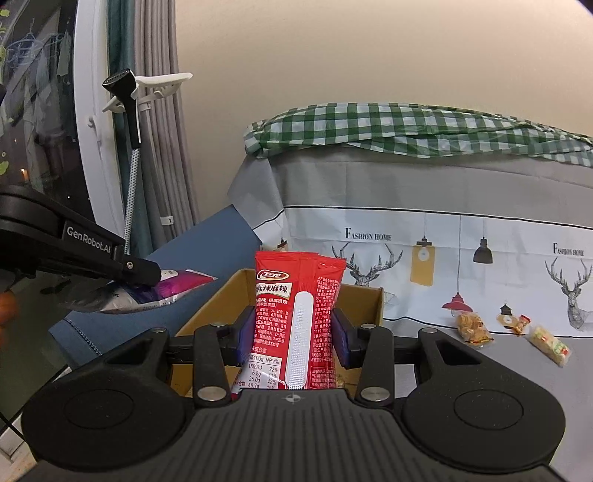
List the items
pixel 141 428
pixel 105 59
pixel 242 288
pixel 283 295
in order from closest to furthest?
pixel 141 428 → pixel 283 295 → pixel 242 288 → pixel 105 59

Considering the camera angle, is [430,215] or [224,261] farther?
[430,215]

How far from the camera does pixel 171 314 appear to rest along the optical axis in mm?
416

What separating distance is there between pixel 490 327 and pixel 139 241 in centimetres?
106.7

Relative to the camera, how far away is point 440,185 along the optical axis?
61.7cm

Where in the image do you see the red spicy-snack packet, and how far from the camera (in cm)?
(297,314), 13.3 cm

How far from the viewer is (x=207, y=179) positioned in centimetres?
107.1

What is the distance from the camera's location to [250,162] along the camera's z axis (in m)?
0.748

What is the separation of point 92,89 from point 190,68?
0.414m

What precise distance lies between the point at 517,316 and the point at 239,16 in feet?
4.133

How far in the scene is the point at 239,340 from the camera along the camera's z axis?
0.323 feet

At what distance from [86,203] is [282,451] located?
1.270 metres

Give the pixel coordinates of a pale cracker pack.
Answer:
[550, 345]

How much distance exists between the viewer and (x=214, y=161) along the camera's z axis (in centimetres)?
102.6

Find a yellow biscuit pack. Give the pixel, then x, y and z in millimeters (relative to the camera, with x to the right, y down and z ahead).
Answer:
[472, 328], at (347, 157, 445)

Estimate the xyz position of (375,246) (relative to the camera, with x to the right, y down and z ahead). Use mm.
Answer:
(209, -4, 698)

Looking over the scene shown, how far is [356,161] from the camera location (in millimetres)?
679

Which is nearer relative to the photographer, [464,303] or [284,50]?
[464,303]

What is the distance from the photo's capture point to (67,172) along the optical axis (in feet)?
3.108

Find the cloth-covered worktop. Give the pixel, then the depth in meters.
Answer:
(519, 355), 0.384 meters

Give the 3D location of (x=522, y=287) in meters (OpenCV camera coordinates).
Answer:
(0.559, 0.097, 0.506)

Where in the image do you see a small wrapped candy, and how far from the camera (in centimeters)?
(521, 323), 44.6 centimeters
